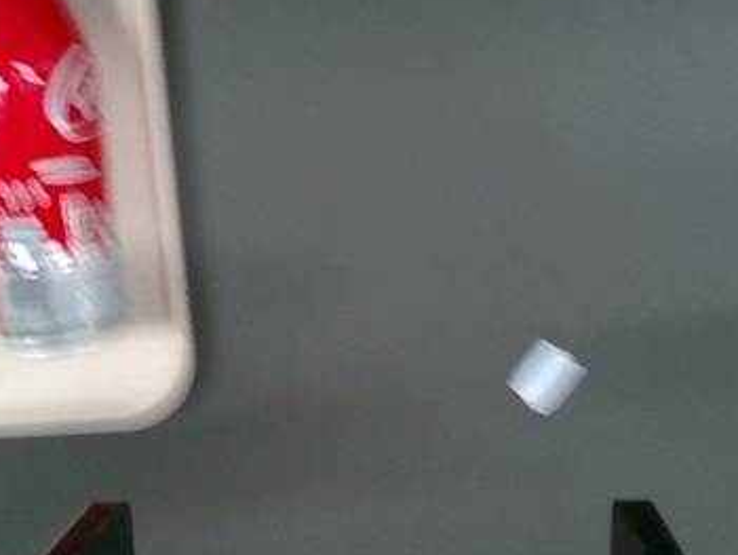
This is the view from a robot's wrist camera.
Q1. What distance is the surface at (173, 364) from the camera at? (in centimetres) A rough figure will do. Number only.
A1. 38

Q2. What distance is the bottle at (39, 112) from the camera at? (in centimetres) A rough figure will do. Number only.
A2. 33

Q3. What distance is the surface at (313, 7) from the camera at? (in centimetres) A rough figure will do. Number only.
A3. 35

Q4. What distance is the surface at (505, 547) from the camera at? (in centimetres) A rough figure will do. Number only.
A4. 40

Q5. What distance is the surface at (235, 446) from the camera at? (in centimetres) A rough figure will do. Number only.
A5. 39

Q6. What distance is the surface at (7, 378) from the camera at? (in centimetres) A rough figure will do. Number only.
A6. 39

